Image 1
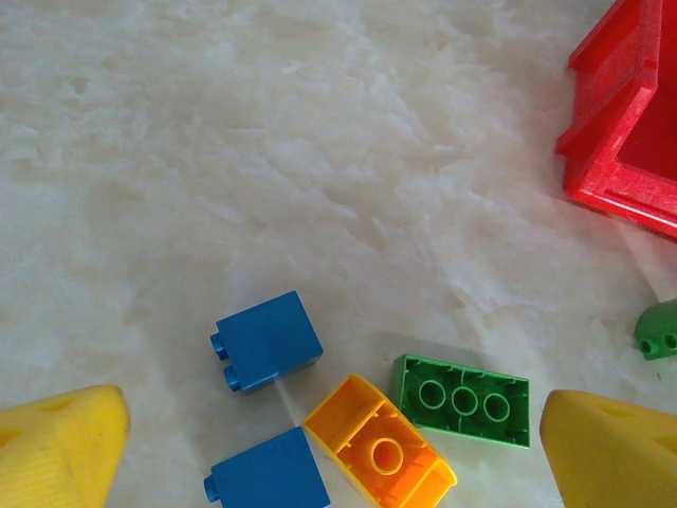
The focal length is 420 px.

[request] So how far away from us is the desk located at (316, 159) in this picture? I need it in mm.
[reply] 261 millimeters
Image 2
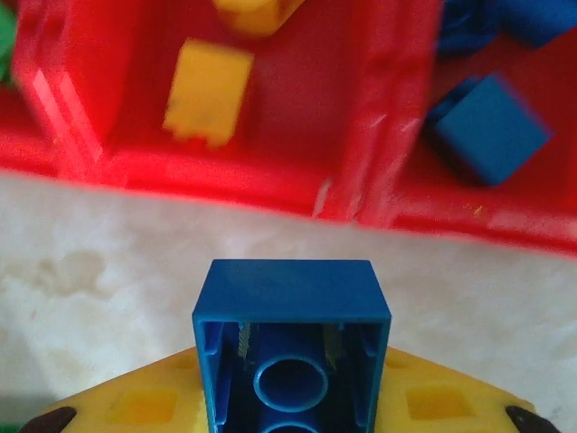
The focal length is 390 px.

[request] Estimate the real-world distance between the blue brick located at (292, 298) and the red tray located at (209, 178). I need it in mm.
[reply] 112 millimeters
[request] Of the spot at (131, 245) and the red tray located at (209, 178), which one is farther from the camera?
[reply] The spot at (131, 245)
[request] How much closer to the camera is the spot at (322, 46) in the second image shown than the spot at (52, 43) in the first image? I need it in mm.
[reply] 64 millimeters
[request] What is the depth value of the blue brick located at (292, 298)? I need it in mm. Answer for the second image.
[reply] 69 millimeters
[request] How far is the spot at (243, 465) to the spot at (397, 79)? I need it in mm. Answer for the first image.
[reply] 263 millimeters
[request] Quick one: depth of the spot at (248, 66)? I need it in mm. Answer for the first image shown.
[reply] 283 millimeters
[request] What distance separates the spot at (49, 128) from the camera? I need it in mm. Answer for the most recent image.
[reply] 154 millimeters
